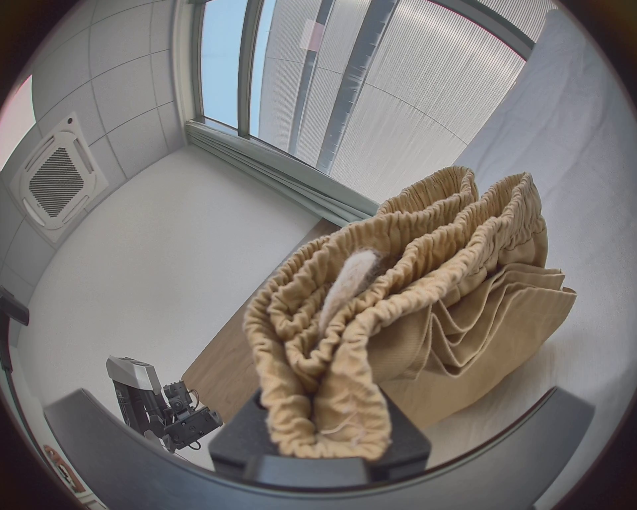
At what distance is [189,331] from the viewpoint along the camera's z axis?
2.590 feet

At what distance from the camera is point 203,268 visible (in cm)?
100.6

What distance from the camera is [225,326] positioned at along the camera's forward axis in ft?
2.752

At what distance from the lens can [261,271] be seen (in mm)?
1081

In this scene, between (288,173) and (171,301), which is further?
(288,173)

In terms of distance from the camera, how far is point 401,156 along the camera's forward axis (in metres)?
0.847

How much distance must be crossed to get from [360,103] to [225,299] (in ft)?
4.561

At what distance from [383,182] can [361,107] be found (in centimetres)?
47.3

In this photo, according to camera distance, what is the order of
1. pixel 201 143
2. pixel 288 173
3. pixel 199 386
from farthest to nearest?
1. pixel 201 143
2. pixel 288 173
3. pixel 199 386

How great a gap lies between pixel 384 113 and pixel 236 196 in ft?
4.197

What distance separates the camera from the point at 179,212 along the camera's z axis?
3.863 feet

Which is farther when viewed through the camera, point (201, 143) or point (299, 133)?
point (201, 143)

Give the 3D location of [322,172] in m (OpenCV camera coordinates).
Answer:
(0.032, -0.621, 1.208)

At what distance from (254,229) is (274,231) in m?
0.149

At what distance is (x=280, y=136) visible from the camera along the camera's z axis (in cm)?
120.4

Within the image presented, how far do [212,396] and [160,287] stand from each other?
2.432 ft

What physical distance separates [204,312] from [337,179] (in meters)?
1.236

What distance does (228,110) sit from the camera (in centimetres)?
131.4

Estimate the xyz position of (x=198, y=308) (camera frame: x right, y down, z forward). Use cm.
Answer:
(-70.6, 31.2, 87.1)

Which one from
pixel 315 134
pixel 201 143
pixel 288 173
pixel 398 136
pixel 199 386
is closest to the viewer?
pixel 199 386

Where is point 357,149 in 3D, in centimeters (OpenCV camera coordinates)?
(24.7, -66.3, 96.7)

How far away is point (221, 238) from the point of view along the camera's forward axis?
45.03 inches
